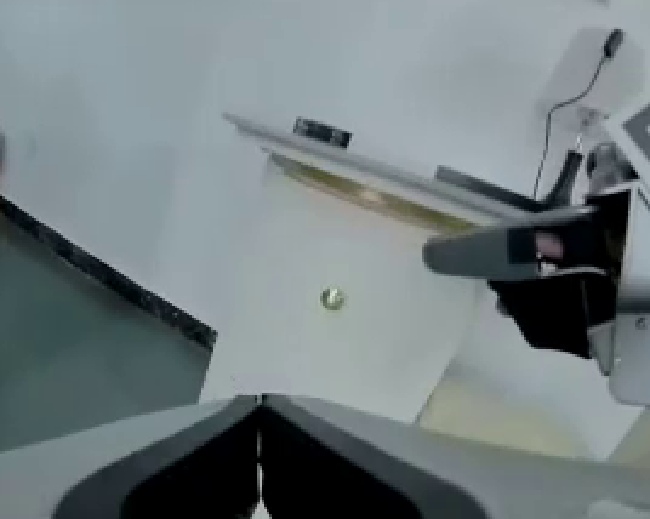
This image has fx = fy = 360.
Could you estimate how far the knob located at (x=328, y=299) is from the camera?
about 42.7 centimetres
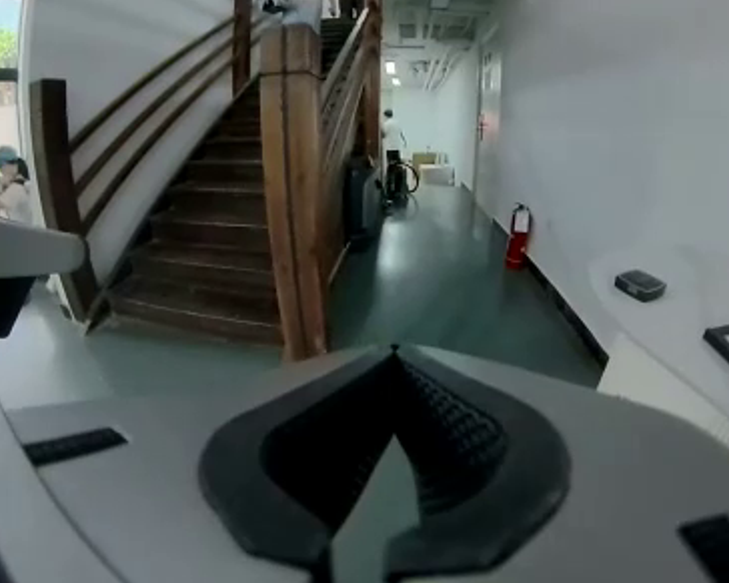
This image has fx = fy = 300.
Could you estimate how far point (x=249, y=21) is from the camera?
about 232.6 centimetres
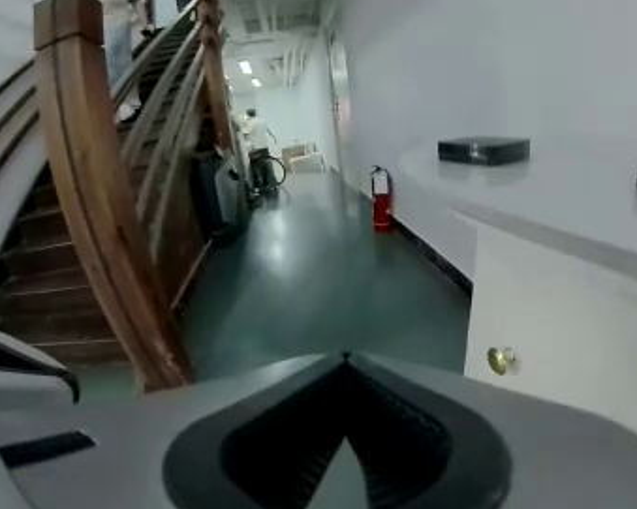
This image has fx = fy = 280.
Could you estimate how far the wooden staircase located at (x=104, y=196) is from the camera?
about 68.8 centimetres
